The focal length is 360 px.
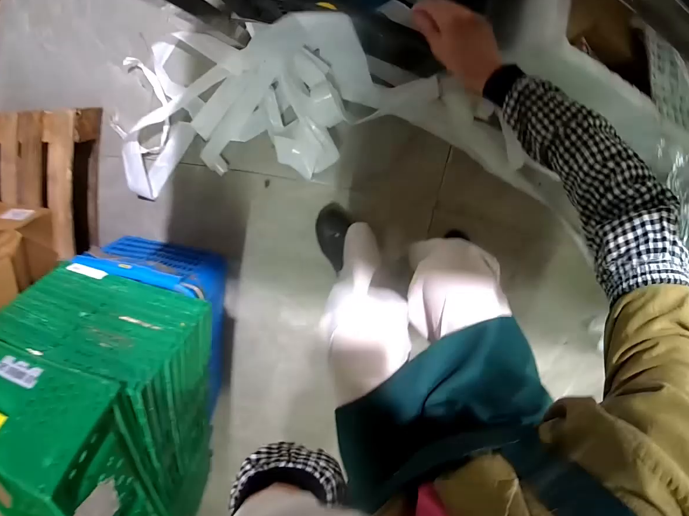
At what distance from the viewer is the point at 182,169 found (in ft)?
2.872

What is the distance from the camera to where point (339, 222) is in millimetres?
901

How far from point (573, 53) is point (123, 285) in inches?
34.16

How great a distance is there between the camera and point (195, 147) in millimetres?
842

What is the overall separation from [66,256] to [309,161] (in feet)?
2.454

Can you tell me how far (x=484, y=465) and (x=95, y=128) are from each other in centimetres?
111.9

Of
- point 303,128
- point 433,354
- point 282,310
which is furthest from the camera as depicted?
point 282,310

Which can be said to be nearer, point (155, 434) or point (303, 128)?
point (155, 434)

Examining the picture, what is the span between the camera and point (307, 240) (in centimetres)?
94.9

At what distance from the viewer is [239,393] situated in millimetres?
1181

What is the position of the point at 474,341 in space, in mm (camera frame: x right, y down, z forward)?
(184, 118, 481)

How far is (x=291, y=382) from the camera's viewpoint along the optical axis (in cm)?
115.0

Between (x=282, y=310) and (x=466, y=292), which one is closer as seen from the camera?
(x=466, y=292)

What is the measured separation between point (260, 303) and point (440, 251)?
630 millimetres

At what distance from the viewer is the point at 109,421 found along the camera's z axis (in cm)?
37.0

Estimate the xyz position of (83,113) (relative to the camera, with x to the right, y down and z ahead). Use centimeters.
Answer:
(-70.1, -39.7, 72.8)

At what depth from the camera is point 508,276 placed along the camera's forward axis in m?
1.030

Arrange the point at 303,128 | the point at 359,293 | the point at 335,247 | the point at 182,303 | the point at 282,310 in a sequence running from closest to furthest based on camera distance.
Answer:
the point at 359,293
the point at 182,303
the point at 303,128
the point at 335,247
the point at 282,310

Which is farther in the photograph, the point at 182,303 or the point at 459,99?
the point at 459,99

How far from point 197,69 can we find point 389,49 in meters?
0.496

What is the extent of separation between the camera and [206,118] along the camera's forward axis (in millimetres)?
801

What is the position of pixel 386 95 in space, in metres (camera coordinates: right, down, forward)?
(0.092, -0.361, 0.742)

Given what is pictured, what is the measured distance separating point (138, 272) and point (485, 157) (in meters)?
0.882
